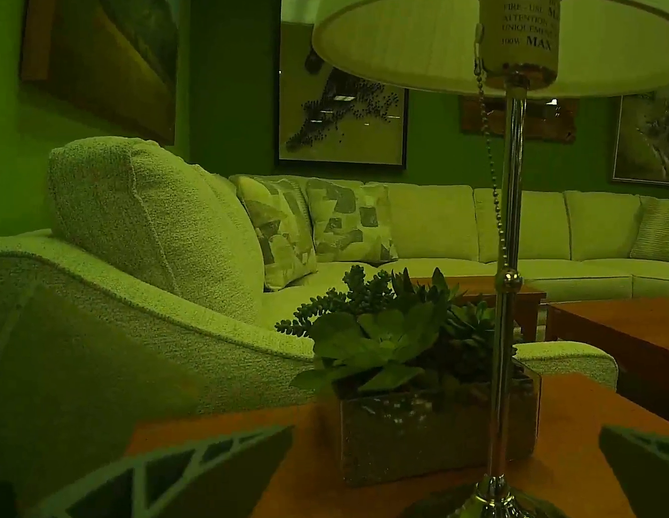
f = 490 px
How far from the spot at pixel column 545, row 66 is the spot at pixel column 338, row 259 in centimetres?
220.4 cm

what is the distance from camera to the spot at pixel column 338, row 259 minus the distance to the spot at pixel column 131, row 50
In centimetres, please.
103.2 cm

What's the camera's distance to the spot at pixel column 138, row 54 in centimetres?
150.0 cm

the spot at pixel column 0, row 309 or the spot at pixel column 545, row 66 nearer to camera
the spot at pixel column 545, row 66

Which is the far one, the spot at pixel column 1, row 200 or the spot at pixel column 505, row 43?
the spot at pixel column 1, row 200

